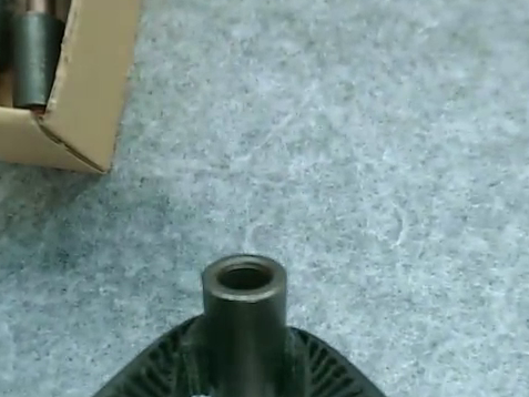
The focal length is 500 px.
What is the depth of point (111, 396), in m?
0.094
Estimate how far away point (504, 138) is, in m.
0.175
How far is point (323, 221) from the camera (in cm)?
17.4
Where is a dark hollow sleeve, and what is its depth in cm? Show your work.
Location: (244, 319)
Edges: (206, 338), (286, 336)
Size in pixels = sqrt((286 - 206)^2 + (338 - 336)^2) = 80 px
Physical size: about 1.8 cm
Distance from the camera = focal length * physical size / size in pixels = 500 * 1.8 / 80 = 11.2 cm
